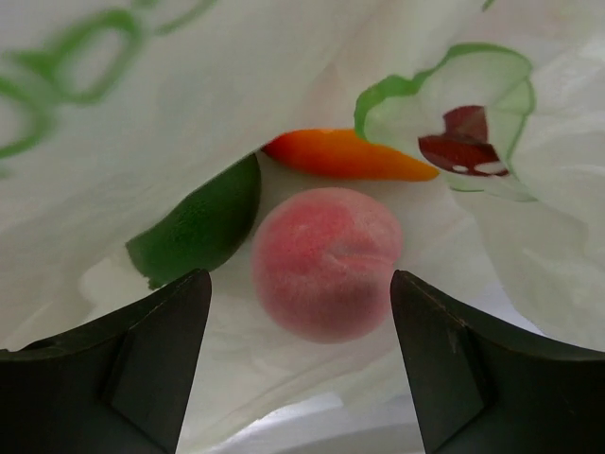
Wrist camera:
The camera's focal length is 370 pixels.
am i right that the point at x=231, y=406 is further from camera than the point at x=91, y=416 -> yes
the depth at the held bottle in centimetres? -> not visible
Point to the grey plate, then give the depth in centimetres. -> not in the image
How far off is the green fruit from whoever took this picture in centimetres? -> approximately 17.6 centimetres
